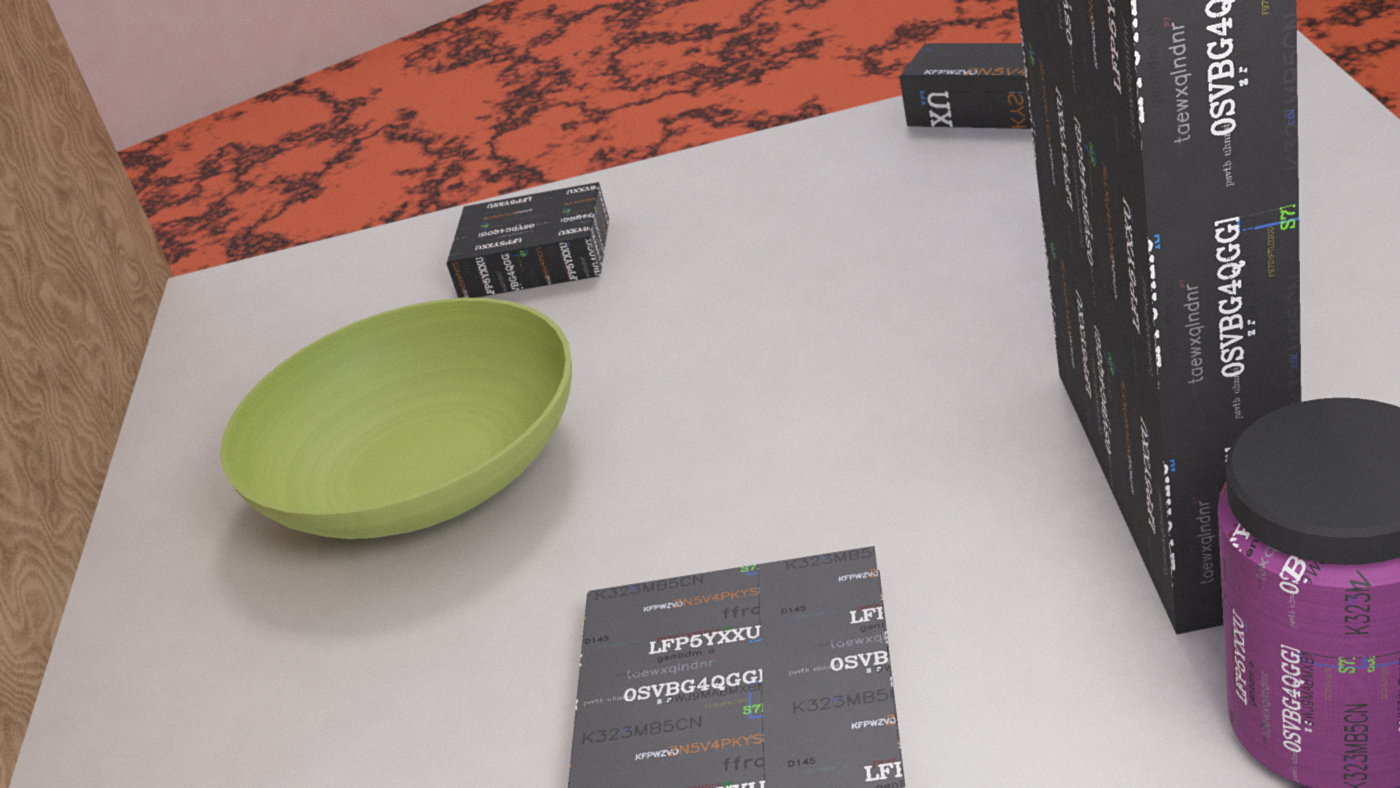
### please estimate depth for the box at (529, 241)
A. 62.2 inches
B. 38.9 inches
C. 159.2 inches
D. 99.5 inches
B.

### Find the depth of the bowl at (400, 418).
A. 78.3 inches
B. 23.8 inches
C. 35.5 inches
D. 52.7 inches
C.

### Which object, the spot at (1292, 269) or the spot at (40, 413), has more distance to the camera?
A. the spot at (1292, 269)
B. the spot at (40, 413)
B.

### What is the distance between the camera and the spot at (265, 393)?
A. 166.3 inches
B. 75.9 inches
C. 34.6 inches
C.

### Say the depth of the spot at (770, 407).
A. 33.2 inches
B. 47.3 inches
A.

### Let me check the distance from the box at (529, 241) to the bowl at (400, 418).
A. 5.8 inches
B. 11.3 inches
A.

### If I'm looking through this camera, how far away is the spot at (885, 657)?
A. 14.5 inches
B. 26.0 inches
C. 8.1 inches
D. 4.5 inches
B.

